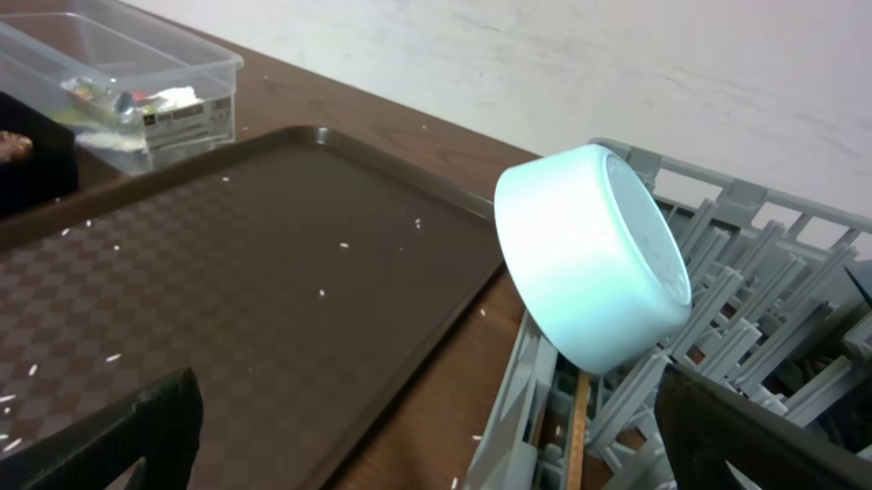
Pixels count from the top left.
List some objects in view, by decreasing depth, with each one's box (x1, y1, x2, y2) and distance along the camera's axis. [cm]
1. gray dish rack: [462, 139, 872, 490], 36.9 cm
2. black object: [0, 93, 79, 216], 36.4 cm
3. clear plastic container: [0, 1, 243, 174], 35.7 cm
4. brown tray: [0, 128, 501, 489], 34.1 cm
5. light blue bowl: [495, 146, 691, 374], 18.1 cm

